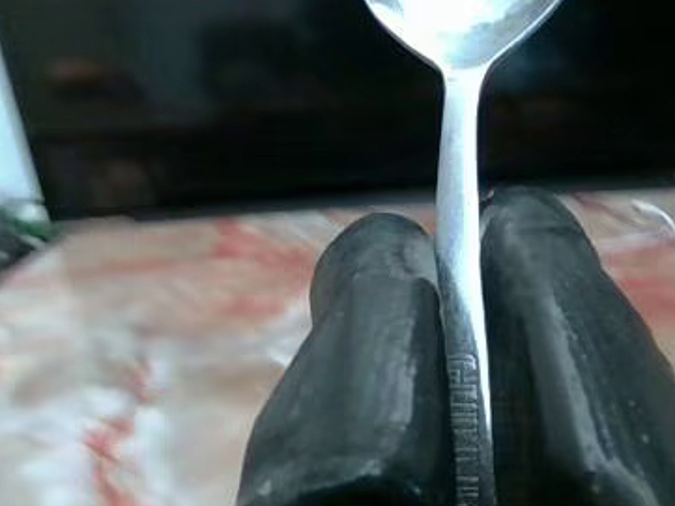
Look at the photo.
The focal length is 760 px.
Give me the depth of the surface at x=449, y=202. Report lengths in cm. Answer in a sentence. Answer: The camera sees the surface at x=449, y=202 at a depth of 9.9 cm.
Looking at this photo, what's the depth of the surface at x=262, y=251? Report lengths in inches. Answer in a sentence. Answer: From where the picture was taken, the surface at x=262, y=251 is about 28.6 in away.
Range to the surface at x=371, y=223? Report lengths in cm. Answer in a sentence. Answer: Along the camera's viewing axis, the surface at x=371, y=223 is 9.4 cm out.
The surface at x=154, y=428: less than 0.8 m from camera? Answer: Yes
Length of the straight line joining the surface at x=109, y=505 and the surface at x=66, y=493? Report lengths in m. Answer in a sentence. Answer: Measured in 3D, the distance from the surface at x=109, y=505 to the surface at x=66, y=493 is 0.027 m.
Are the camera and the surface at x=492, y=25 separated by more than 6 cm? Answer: Yes
